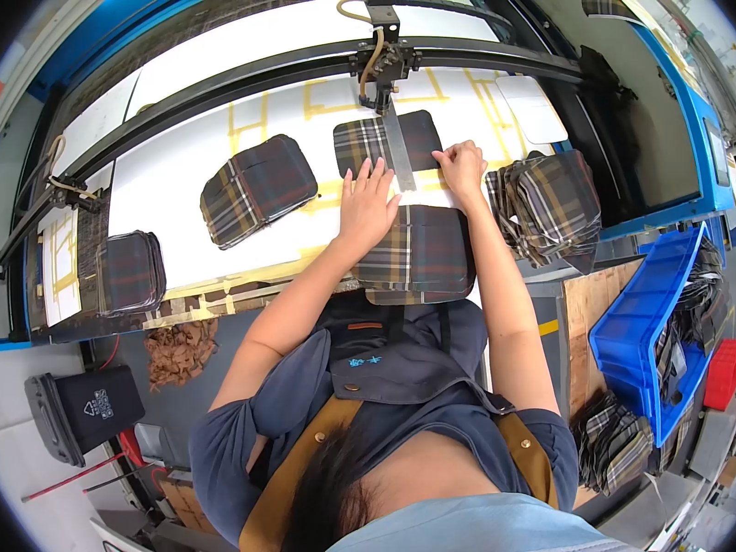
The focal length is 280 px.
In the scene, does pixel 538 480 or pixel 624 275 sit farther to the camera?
pixel 624 275

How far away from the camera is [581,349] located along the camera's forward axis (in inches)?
19.57

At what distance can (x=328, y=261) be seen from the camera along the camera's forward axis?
420mm

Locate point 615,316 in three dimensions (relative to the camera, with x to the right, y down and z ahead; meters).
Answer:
(0.594, 0.101, 0.481)

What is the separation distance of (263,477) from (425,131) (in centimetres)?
56.7

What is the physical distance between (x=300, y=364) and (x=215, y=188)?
353 mm

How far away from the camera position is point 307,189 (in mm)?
456

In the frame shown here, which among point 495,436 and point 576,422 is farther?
point 576,422

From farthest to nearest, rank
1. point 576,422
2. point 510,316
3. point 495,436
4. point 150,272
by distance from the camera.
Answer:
1. point 576,422
2. point 150,272
3. point 510,316
4. point 495,436

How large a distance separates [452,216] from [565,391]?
49.8 centimetres

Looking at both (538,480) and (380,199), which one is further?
(380,199)

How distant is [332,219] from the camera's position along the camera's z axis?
0.470 metres

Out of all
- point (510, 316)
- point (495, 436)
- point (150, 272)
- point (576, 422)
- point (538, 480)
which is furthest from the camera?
point (576, 422)

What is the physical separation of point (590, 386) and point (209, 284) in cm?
86.7

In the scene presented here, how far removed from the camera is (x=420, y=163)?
1.582ft

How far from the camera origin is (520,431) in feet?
0.779

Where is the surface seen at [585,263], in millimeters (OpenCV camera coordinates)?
(443, -25, 452)

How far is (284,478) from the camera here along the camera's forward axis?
0.164 metres

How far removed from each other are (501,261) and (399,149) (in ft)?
0.891

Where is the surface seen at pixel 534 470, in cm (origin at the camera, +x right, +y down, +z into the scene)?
(15.5, 18.6, 18.5)

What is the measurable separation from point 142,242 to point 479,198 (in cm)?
60.4

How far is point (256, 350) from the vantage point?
36.6cm

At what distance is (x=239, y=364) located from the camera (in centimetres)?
33.4
